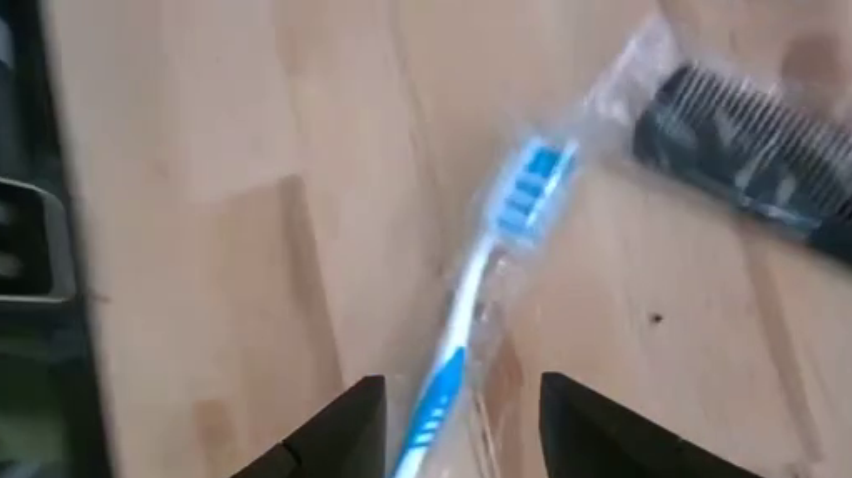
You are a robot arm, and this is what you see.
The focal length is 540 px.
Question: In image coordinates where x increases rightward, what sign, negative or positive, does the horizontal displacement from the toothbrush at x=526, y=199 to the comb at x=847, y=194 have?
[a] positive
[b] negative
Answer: a

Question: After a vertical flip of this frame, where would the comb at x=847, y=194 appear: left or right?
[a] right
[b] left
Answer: a

